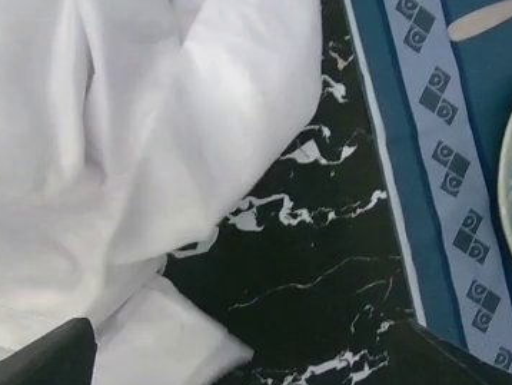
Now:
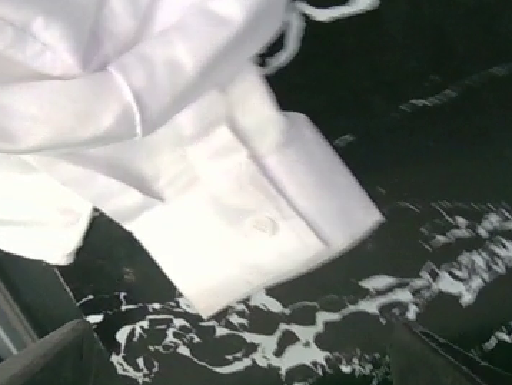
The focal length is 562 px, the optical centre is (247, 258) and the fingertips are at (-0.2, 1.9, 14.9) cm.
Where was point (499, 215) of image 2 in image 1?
[293, 376]
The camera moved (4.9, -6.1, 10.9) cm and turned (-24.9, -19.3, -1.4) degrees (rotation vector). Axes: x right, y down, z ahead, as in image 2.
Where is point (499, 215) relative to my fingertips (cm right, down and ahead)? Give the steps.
In image 1: (293, 376)
Lens distortion: small
With the camera's turn undone = (293, 376) rotated by (24.9, 19.3, 1.4) degrees = (501, 129)
Disparity in y = 129 − 215 = -86 px
Pixels from centre = 129 − 258 = -129 px
Depth = (focal length × move down − pixels from centre × move ahead) ÷ disparity = (562 × (-6.1) − (-129) × 10.9) ÷ (-86) = (-3428.2 − (-1406.1)) ÷ (-86) = -2022.1 ÷ (-86) = 23.5 cm
Right of the camera = (x − centre x) × depth ÷ focal length = (499 − 247) × 23.5 ÷ 562 = 10.5 cm
Down from the camera = (y − centre y) × depth ÷ focal length = (215 − 258) × 23.5 ÷ 562 = -1.8 cm
From the fingertips = (right, down, depth) − fingertips = (10.5, -1.8, 23.5) − (-0.2, 1.9, 14.9) = (10.7, -3.7, 8.6) cm
Would the fingertips close on that exact spot? no
